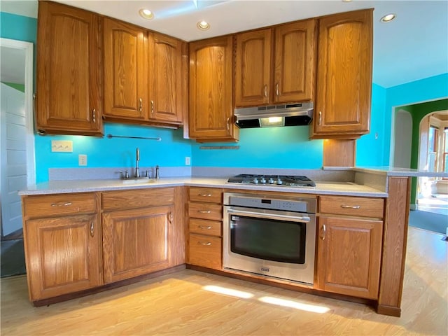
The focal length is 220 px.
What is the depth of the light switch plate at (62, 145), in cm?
204.3
